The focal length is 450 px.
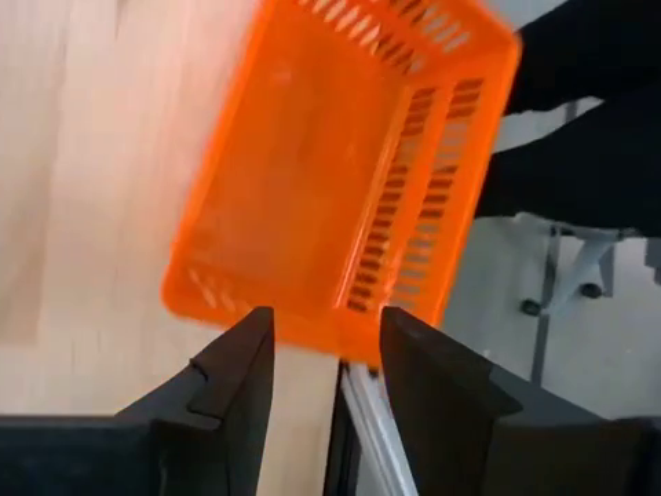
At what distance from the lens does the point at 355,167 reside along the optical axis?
23.7 centimetres

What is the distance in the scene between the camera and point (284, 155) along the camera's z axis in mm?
214

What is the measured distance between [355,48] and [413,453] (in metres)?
0.203

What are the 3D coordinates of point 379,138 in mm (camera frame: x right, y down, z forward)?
(26, -59, 244)

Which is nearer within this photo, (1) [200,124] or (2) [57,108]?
(2) [57,108]

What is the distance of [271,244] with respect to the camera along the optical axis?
8.47 inches

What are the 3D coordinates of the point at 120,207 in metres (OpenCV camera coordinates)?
(-0.086, -0.017, 0.175)

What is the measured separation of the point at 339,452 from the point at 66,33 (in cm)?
23.7

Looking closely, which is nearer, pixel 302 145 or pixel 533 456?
pixel 533 456

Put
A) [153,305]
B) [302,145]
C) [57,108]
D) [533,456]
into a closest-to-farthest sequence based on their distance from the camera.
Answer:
[533,456] < [57,108] < [153,305] < [302,145]

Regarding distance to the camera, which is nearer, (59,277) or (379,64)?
(59,277)

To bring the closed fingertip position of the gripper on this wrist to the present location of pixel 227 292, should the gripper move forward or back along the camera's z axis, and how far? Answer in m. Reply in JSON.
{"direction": "forward", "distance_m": 0.090}

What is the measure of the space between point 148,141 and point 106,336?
0.083 m

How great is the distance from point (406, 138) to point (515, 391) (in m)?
0.197

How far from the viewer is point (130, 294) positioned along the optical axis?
0.181 meters

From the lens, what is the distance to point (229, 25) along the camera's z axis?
192mm

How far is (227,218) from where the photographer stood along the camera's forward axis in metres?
0.201

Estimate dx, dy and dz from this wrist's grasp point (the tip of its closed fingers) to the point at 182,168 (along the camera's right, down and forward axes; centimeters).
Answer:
(-6.5, -5.4, 7.8)

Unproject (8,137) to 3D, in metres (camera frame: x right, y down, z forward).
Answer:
(-0.117, -0.040, 0.152)

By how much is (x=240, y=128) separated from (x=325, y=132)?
0.046 metres

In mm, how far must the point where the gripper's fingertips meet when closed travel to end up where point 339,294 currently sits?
130

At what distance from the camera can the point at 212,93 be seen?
0.628ft

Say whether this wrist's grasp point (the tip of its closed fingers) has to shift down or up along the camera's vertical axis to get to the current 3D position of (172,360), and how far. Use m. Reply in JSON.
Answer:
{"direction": "down", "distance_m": 0.030}

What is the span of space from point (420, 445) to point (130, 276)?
0.468 feet

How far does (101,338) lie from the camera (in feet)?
0.578

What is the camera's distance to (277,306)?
0.723ft

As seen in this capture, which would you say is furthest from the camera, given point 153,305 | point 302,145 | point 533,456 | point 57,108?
point 302,145
